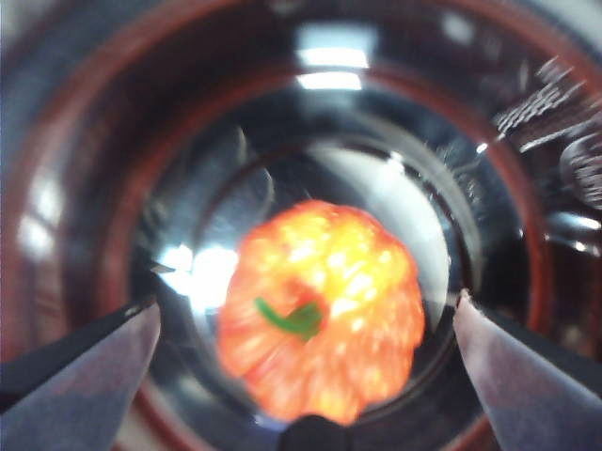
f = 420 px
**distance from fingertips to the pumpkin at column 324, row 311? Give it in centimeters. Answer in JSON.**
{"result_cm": 0.8}

